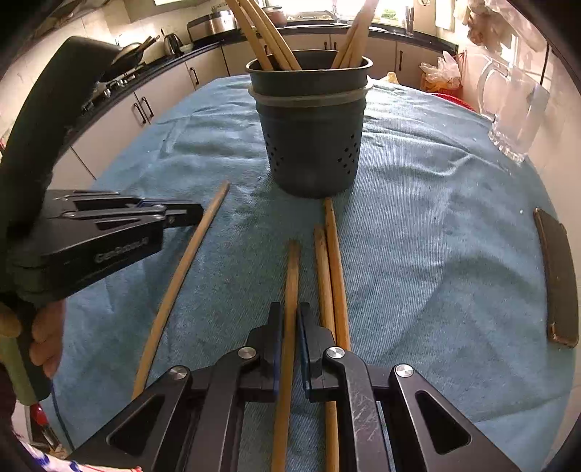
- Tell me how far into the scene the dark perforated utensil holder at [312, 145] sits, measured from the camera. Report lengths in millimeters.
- I'd estimate 129 millimeters.
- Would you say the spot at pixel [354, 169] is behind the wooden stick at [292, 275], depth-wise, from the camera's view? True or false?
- true
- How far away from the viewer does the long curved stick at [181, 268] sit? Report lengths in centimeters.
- Maybe 15.1 centimeters.
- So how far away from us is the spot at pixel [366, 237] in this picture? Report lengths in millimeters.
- Its depth is about 151 millimeters.
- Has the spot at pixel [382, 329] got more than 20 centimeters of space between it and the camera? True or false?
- false
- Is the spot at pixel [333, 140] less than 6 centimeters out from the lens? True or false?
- false
